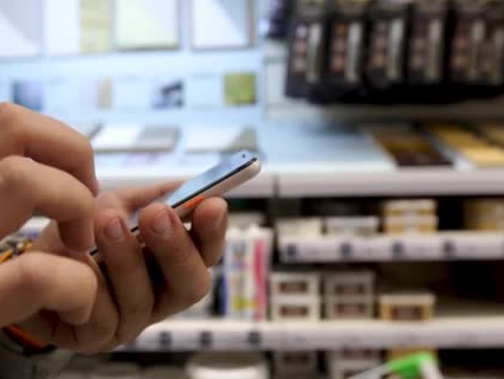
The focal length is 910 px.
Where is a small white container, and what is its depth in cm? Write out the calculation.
Location: (408, 206)
Edges: (382, 207), (435, 205)
Apparent size = √((435 - 382)² + (207 - 205)²) = 53 px
Physical size ≈ 12.3 cm
Distance from the camera = focal length · physical size / apparent size = 910 · 12.3 / 53 = 211.2 cm
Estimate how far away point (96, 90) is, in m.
2.74
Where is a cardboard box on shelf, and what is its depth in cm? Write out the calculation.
Location: (406, 307)
Edges: (379, 307), (433, 306)
Apparent size = √((433 - 379)² + (307 - 306)²) = 54 px
Physical size ≈ 12.6 cm
Distance from the camera = focal length · physical size / apparent size = 910 · 12.6 / 54 = 212.3 cm
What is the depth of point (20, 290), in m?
0.86
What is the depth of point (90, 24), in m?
2.73
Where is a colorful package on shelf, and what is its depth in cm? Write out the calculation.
Location: (246, 274)
Edges: (241, 319), (250, 227)
Apparent size = √((250 - 241)² + (319 - 227)²) = 92 px
Physical size ≈ 21.1 cm
Distance from the camera = focal length · physical size / apparent size = 910 · 21.1 / 92 = 208.7 cm
